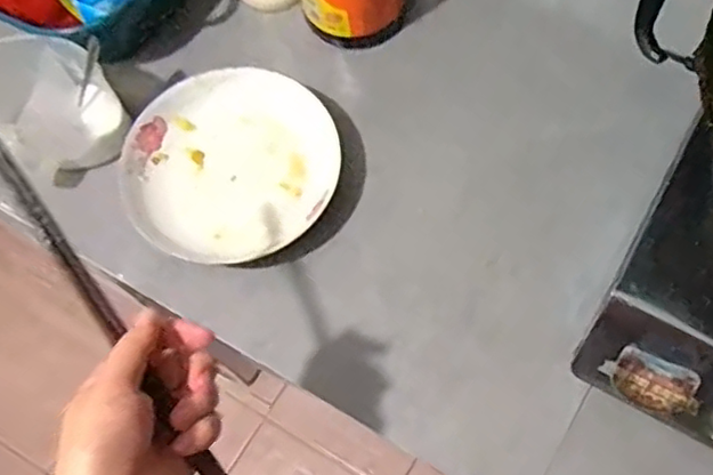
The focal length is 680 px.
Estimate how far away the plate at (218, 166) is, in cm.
61.9
